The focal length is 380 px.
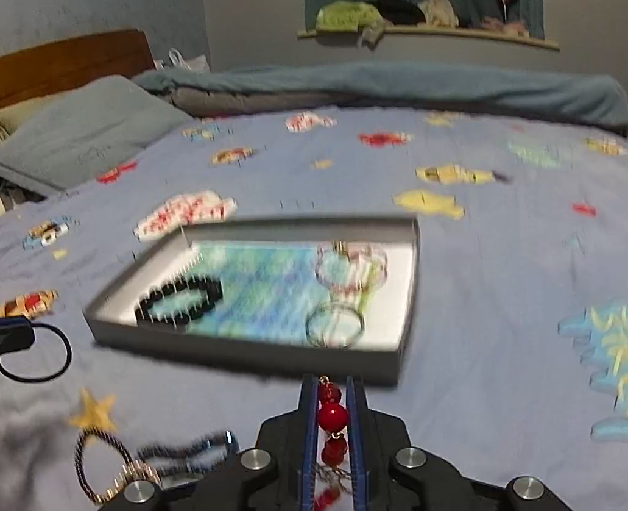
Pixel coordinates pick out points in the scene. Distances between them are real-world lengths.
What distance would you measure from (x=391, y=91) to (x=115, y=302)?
42.35 inches

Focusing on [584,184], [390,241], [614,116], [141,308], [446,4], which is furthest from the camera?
[446,4]

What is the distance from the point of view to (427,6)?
203.5 cm

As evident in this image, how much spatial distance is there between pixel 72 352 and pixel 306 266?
0.259 meters

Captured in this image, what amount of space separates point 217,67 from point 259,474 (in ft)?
9.179

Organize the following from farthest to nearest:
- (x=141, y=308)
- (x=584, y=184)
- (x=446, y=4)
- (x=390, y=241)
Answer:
(x=446, y=4), (x=584, y=184), (x=390, y=241), (x=141, y=308)

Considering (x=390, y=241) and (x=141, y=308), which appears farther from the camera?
(x=390, y=241)

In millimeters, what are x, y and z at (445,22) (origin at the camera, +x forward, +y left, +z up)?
(1943, -803, 1507)

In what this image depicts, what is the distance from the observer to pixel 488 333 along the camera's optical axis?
26.3 cm

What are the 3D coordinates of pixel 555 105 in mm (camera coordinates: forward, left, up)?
(924, -739, 490)

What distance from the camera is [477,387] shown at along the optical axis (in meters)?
0.220

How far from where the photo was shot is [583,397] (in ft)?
0.633

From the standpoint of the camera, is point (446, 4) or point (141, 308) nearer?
point (141, 308)

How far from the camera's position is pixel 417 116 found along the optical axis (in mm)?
1034

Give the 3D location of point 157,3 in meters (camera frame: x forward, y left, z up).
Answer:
(1.713, 0.928, 1.514)

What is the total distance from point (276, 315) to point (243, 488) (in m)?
0.261

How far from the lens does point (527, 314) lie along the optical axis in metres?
0.274

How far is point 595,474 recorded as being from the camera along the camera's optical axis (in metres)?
0.144

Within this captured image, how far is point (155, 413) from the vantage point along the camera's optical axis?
0.778 ft

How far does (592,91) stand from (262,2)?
205.5 centimetres

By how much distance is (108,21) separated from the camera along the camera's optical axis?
141.8 cm

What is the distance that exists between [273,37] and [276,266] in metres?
2.325

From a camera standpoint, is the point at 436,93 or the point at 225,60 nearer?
the point at 436,93
